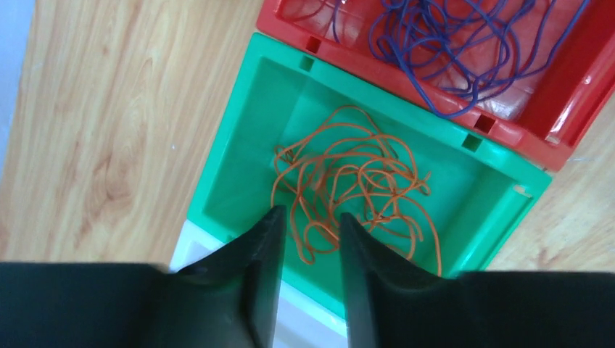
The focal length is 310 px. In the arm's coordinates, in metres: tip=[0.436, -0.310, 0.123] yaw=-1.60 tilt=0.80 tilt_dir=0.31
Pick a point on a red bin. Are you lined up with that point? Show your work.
Red bin: at (574, 94)
Spot straight below the gripper: (353, 187)
Error right in the image ≈ 0.118 m
Error up in the image ≈ 0.060 m
Image right, in the arm's axes = (cos(yaw), sin(yaw)) = (cos(-1.60), sin(-1.60)) = (-0.029, -1.000)
Image up, in the arm's axes = (-sin(yaw), cos(yaw)) = (1.000, -0.029)
Move = error right × image right + error up × image up = 0.118 × (-0.029, -1.000) + 0.060 × (1.000, -0.029) = (0.057, -0.120) m
New position = tip + move = (0.436, -0.310) + (0.057, -0.120) = (0.493, -0.430) m
Distance to move = √(0.057² + (-0.120)²) = 0.133 m
Lined up (within 0.02 m)? 0.133 ≥ 0.02, so no
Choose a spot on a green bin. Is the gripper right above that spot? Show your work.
Green bin: at (217, 174)
Spot straight below the gripper: (353, 187)
Error right in the image ≈ -0.065 m
Error up in the image ≈ 0.014 m
Image right, in the arm's axes = (cos(yaw), sin(yaw)) = (cos(-1.60), sin(-1.60)) = (-0.029, -1.000)
Image up, in the arm's axes = (-sin(yaw), cos(yaw)) = (1.000, -0.029)
Move = error right × image right + error up × image up = -0.065 × (-0.029, -1.000) + 0.014 × (1.000, -0.029) = (0.016, 0.065) m
New position = tip + move = (0.436, -0.310) + (0.016, 0.065) = (0.452, -0.245) m
Distance to move = √(0.016² + 0.065²) = 0.067 m
Lined up (within 0.02 m)? 0.067 ≥ 0.02, so no
